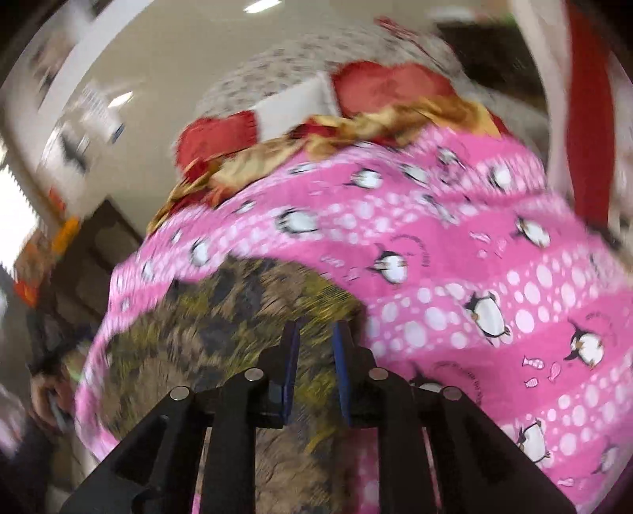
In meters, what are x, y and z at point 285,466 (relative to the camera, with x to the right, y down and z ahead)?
(-0.027, 0.171, 0.153)

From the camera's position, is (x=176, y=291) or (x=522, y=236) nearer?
(x=522, y=236)

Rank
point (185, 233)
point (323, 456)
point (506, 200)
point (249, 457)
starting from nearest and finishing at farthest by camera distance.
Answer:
point (249, 457)
point (323, 456)
point (506, 200)
point (185, 233)

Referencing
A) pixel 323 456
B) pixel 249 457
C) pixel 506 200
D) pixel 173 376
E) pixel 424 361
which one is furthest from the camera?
pixel 506 200

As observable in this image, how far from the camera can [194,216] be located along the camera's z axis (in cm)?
45.8

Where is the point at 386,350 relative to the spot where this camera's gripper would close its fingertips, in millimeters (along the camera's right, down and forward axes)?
(61, 40, 74)

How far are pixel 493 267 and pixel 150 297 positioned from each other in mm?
572

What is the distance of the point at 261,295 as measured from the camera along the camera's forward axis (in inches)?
10.68

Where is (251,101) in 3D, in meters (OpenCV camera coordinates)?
(-0.260, -0.647, 0.774)

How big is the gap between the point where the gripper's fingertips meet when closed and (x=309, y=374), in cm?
8.6

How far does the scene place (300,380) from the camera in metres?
0.19

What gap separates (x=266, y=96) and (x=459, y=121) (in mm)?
742

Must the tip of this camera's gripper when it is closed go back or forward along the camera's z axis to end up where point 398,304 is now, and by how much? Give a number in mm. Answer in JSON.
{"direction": "forward", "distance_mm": 87}

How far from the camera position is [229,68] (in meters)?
0.77

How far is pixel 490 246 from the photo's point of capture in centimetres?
20.2

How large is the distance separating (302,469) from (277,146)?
528 mm

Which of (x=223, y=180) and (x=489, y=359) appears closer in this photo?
(x=489, y=359)

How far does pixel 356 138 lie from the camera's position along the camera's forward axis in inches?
15.86

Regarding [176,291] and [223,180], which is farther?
[223,180]

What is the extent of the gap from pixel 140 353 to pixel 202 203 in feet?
1.09

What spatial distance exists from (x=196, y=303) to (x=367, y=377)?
0.32 metres

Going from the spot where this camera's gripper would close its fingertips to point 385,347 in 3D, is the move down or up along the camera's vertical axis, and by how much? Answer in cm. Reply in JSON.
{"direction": "down", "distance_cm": 3.7}

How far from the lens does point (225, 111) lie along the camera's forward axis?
0.80 metres

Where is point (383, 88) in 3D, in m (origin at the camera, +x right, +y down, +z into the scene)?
(0.221, -0.588, 0.627)

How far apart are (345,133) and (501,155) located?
284 millimetres

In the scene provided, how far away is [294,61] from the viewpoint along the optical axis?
680mm

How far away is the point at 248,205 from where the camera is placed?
365 millimetres
